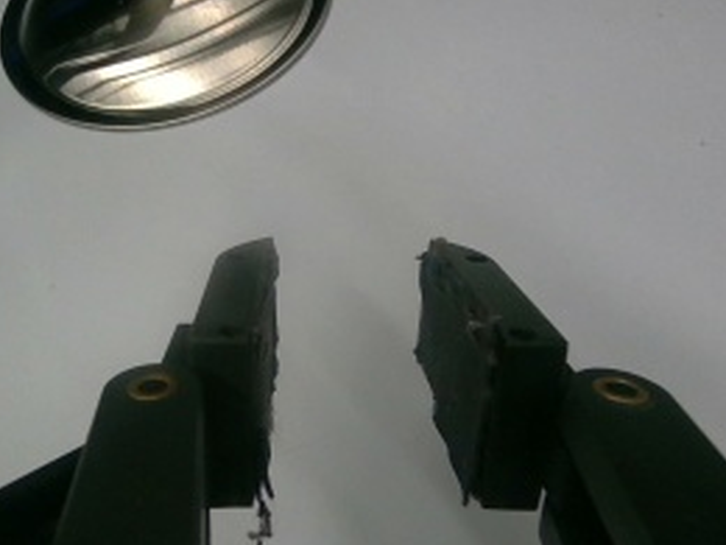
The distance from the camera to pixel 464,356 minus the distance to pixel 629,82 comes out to -14.2 centimetres.
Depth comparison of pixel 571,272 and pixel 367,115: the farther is pixel 367,115.
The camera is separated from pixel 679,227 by 20.0 centimetres.
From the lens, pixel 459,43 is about 23.9 centimetres away.
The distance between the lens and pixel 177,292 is 19.3 centimetres.
